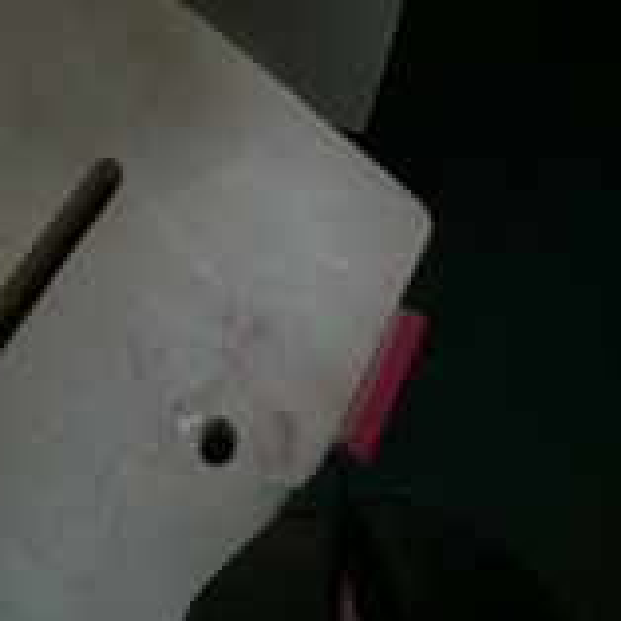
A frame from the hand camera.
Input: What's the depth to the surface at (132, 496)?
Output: approx. 0.138m
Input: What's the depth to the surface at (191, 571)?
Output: approx. 0.135m
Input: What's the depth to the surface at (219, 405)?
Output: approx. 0.149m
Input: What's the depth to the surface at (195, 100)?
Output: approx. 0.176m
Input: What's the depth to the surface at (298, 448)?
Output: approx. 0.149m
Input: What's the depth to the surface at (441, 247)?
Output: approx. 0.323m
